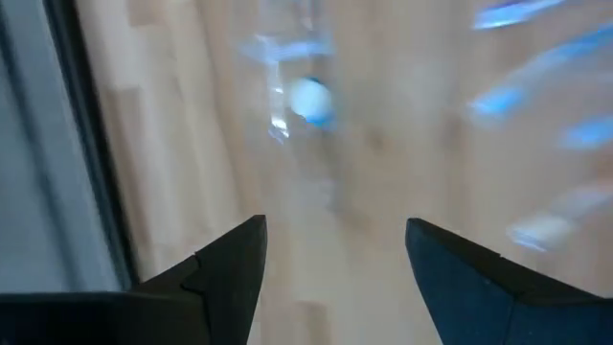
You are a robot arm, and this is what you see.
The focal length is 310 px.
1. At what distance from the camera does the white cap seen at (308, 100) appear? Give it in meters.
Roughly 0.327 meters
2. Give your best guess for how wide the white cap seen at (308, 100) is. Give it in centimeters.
Roughly 4.5 centimeters
